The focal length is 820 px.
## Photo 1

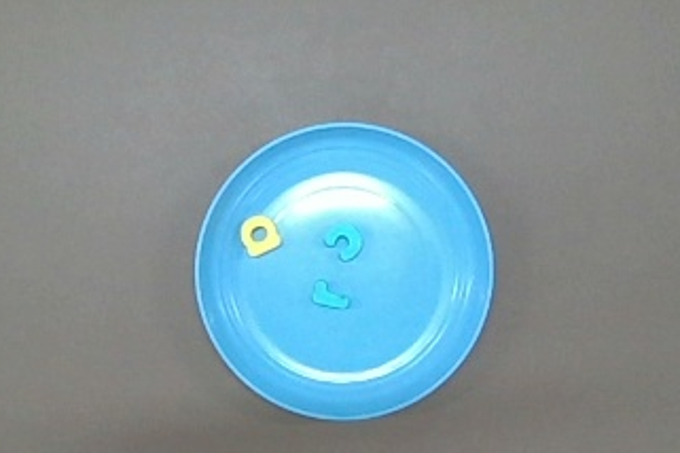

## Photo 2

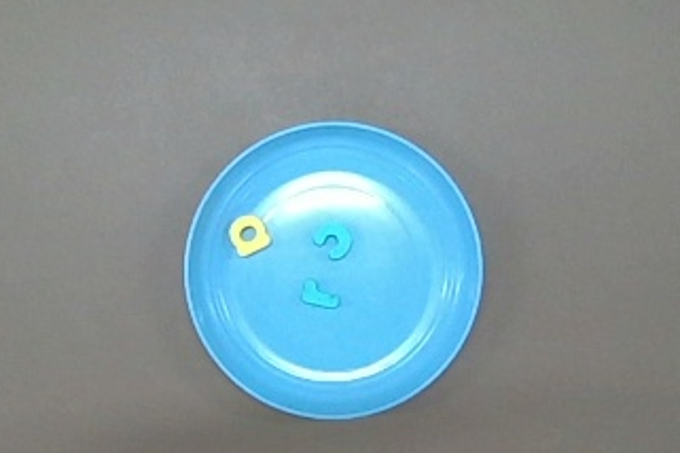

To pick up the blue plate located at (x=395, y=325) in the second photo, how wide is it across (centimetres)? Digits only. 19.9
